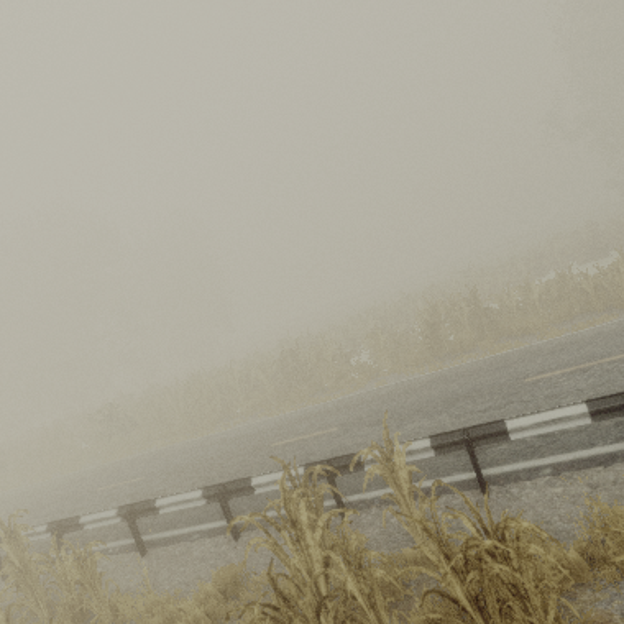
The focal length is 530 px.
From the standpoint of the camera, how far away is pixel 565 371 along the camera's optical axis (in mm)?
10634

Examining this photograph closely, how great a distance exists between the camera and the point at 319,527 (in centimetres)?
503

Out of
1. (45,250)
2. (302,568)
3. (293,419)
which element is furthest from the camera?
(45,250)

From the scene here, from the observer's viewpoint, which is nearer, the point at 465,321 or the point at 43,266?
the point at 465,321

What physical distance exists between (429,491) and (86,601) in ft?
17.4

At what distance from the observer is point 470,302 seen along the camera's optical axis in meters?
17.8

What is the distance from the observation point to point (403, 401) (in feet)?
41.3

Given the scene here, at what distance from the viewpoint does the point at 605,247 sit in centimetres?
2817

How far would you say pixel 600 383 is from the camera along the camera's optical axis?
944 centimetres

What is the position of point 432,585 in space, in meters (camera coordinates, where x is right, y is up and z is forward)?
(1.30, -3.04, 5.78)

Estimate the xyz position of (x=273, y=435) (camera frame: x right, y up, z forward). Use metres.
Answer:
(-1.08, -3.31, 13.61)

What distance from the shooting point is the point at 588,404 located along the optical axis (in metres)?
7.05

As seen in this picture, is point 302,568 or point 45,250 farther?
point 45,250

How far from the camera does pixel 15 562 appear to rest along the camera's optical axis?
797 centimetres

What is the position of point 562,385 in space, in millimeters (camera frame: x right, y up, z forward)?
(4472, -1375, 9983)

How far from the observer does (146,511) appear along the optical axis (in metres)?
9.37

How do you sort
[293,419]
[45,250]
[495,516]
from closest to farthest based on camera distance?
[495,516]
[293,419]
[45,250]

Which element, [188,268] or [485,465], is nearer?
[485,465]

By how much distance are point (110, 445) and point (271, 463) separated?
12934mm
